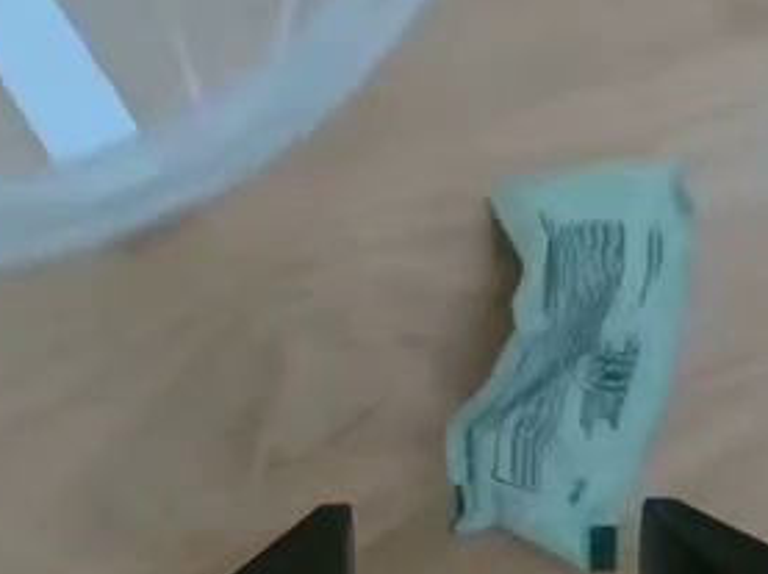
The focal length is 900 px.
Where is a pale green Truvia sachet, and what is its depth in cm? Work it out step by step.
Pixel: (547, 442)
Endpoints: (535, 541), (605, 164)
Size in pixels = √((605 − 535)² + (541 − 164)²) = 383 px
True size ≈ 5.5 cm
Distance from the camera = focal length × true size ÷ size in pixels = 900 × 5.5 ÷ 383 = 12.9 cm
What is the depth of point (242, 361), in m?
0.124
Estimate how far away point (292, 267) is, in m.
0.125
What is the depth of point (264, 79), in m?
0.127
